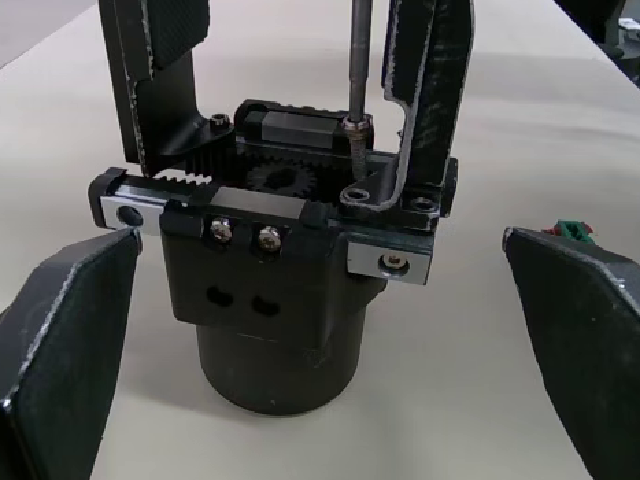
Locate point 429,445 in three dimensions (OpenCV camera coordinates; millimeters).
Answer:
(27, 51, 140)

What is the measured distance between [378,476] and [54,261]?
0.095m

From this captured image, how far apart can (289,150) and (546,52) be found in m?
0.306

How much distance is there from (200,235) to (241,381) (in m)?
0.052

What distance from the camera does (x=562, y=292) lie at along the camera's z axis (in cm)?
8.5

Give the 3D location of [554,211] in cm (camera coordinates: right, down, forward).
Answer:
(9.3, -1.1, 22.1)

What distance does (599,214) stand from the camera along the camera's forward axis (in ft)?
0.723

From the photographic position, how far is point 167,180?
0.118 meters

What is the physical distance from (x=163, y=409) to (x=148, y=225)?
5.8 cm

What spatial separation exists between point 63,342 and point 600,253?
7.7 cm

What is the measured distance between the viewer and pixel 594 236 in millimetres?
209

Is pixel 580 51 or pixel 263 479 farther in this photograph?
pixel 580 51

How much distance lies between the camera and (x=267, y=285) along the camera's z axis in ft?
0.348

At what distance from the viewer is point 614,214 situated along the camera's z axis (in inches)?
8.68

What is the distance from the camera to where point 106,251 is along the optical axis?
8.3 centimetres

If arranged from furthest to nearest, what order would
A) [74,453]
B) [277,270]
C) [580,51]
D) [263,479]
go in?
[580,51]
[263,479]
[277,270]
[74,453]

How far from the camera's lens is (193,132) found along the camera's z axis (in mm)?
132

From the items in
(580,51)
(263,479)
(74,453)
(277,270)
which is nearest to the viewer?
(74,453)

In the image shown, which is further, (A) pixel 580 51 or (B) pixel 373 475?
(A) pixel 580 51

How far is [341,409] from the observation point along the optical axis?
14.8cm

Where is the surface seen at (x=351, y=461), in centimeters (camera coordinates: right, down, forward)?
(0.8, 5.4, 13.6)

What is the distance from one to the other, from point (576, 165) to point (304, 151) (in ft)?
0.557

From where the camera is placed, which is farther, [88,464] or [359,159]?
[359,159]
